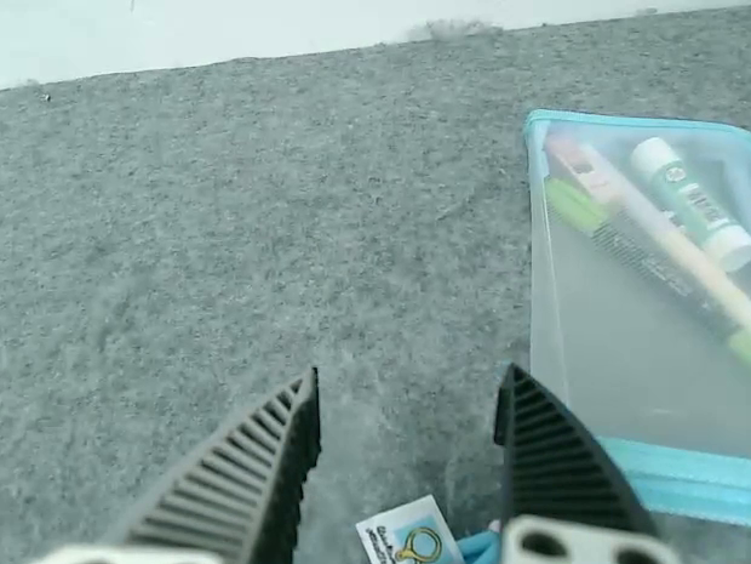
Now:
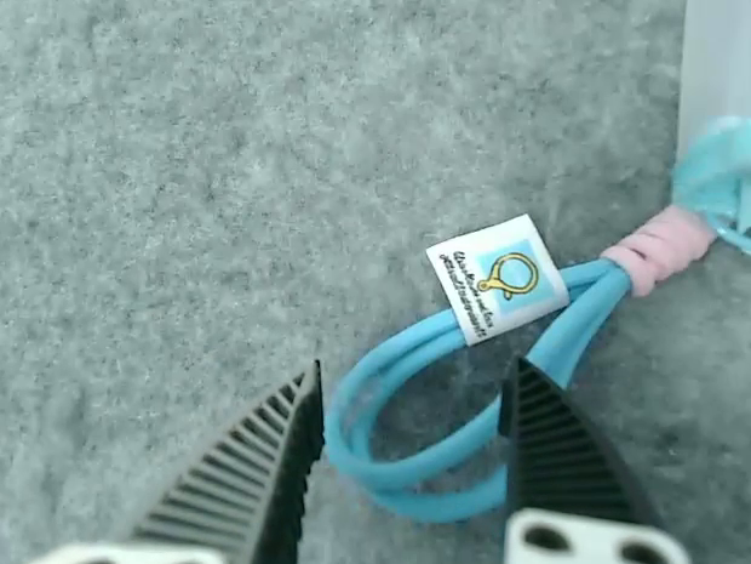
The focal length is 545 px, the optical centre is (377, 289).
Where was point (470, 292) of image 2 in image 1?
[390, 562]
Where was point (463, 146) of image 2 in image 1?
[384, 435]
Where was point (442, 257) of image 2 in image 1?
[368, 531]
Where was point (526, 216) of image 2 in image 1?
[430, 496]
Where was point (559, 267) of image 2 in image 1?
[456, 538]
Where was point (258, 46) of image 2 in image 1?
[232, 353]
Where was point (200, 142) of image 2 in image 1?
[179, 429]
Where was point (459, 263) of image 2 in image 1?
[381, 536]
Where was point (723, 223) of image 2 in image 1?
hidden
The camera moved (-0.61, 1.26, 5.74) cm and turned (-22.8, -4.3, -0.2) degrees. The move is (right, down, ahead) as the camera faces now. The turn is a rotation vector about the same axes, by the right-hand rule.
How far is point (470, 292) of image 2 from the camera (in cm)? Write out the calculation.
In image 1: (390, 562)
Lens distortion: small
With the camera's turn undone = (390, 562) rotated by (22.8, 4.3, 0.2) degrees = (428, 326)
Parallax in x = 428 - 470 = -42 px
Pixels from centre = 428 - 377 = 51 px
Depth = (focal length * move right - pixels from centre * move ahead) / parallax = (545 * (-0.61) - 51 * 5.74) / (-42) = (-332.45 - 292.74) / (-42) = -625.19 / (-42) = 14.9 cm
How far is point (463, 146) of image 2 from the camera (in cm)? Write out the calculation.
In image 1: (384, 435)
Lens distortion: small
With the camera's turn undone = (384, 435) rotated by (22.8, 4.3, 0.2) degrees = (425, 214)
Parallax in y = 214 - 146 = 68 px
Pixels from centre = 214 - 289 = -75 px
Depth = (focal length * move down - pixels from centre * move ahead) / parallax = (545 * 1.26 - (-75) * 5.74) / 68 = (686.7 - (-430.5)) / 68 = 1117.2 / 68 = 16.4 cm
